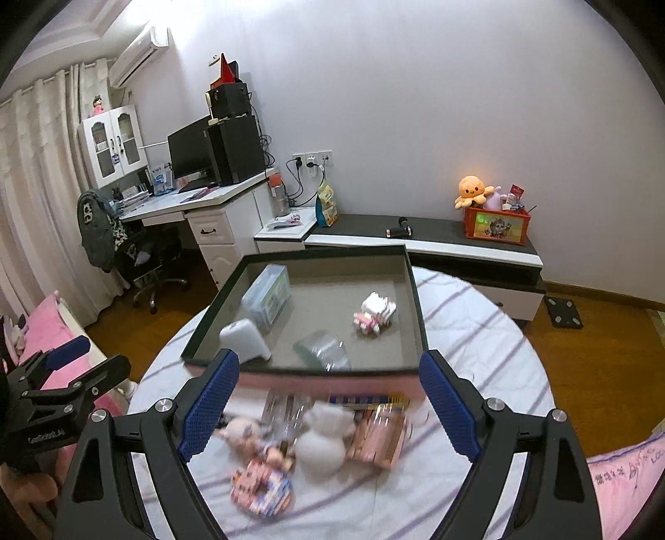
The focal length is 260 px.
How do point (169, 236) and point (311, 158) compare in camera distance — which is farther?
point (169, 236)

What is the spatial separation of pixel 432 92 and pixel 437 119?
0.15 metres

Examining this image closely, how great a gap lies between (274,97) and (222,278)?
112.2cm

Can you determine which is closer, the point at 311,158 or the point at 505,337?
the point at 505,337

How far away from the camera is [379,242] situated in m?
1.15

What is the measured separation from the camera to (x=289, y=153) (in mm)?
1373

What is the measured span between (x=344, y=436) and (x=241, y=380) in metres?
0.13

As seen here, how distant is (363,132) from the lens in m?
1.17

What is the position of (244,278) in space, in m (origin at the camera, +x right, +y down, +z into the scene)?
(-0.146, -0.012, 0.432)

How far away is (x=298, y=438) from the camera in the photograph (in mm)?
208

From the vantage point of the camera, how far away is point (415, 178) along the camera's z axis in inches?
47.82

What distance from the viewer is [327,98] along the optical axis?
1.10 meters

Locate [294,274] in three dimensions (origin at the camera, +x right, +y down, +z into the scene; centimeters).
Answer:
(-5.8, -1.8, 44.5)

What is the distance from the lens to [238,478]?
17.7 centimetres

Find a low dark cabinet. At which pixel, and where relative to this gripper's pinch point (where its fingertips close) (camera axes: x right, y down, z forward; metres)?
(437, 236), offset (0.514, -0.264, 0.991)

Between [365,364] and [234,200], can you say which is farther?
[234,200]

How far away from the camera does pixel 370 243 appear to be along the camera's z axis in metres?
1.15

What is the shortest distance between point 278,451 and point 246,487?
0.05 meters
